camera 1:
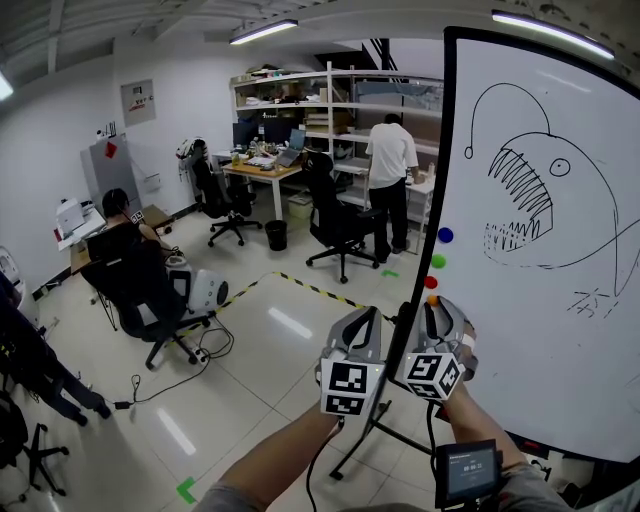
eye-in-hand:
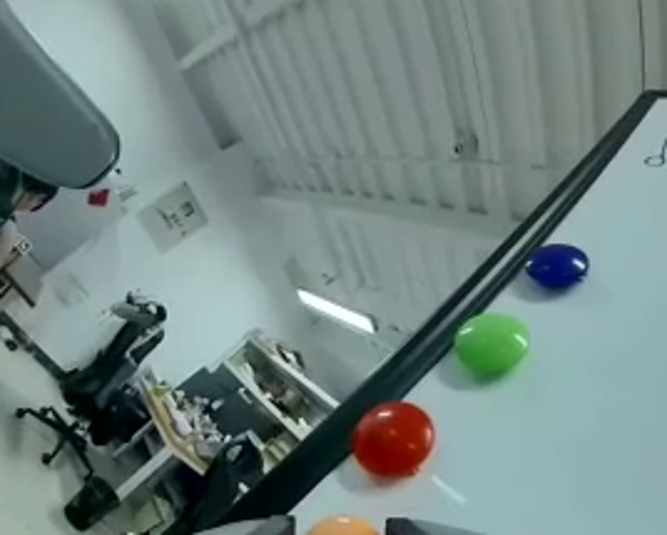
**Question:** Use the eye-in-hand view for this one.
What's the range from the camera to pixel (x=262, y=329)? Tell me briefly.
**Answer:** It's 3.79 m away.

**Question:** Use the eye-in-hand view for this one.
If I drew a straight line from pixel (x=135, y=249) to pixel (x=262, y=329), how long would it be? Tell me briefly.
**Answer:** I get 1.44 m.

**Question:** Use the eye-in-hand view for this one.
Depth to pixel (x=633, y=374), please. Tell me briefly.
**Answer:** The camera is 0.11 m from pixel (x=633, y=374).

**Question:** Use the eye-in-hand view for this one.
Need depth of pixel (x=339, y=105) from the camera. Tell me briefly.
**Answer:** Approximately 2.51 m.

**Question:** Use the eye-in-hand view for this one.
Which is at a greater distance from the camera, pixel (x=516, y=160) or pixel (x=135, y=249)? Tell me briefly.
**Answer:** Pixel (x=135, y=249), I'd say.

